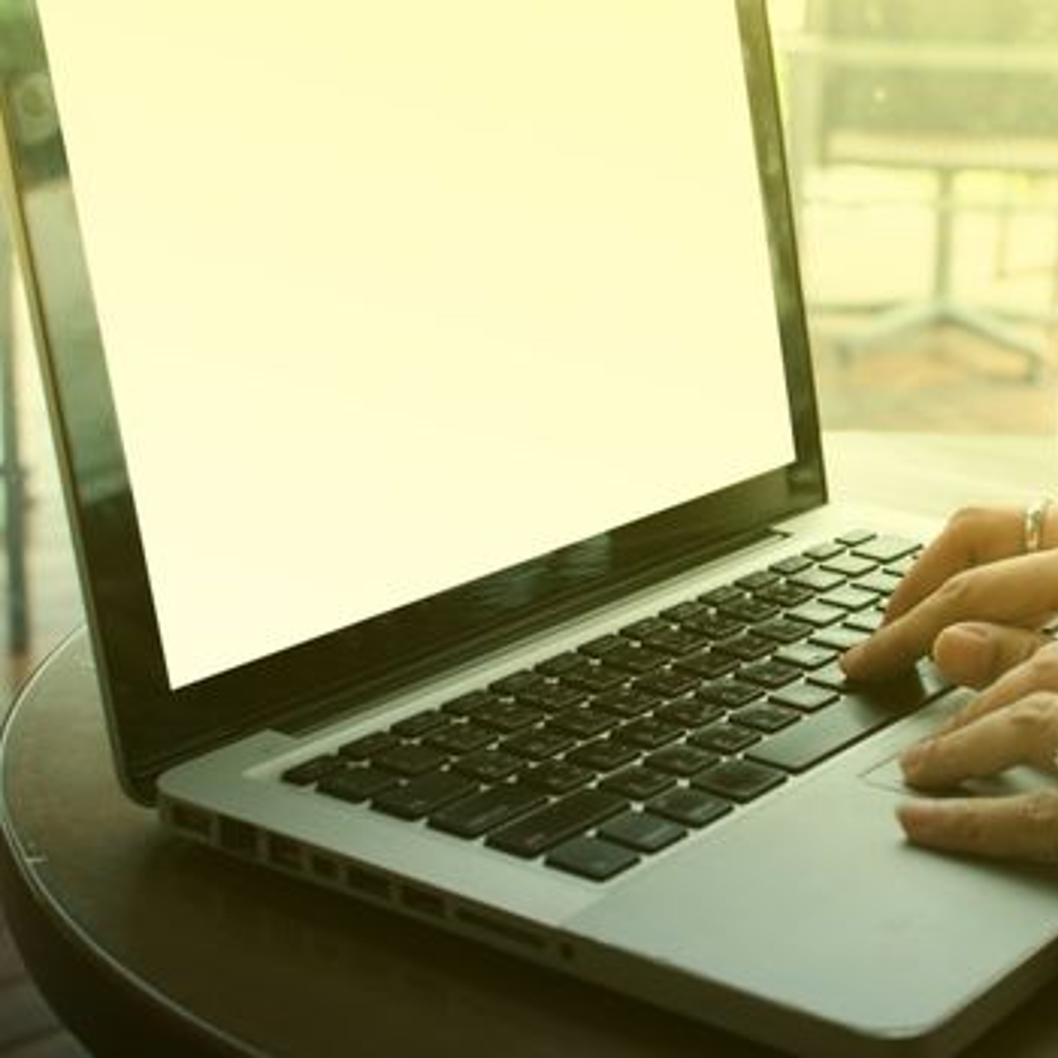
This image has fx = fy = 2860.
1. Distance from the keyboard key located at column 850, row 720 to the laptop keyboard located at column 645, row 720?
6.9 cm
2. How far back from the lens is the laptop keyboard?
92.0 cm
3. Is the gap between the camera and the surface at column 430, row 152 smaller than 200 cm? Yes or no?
yes
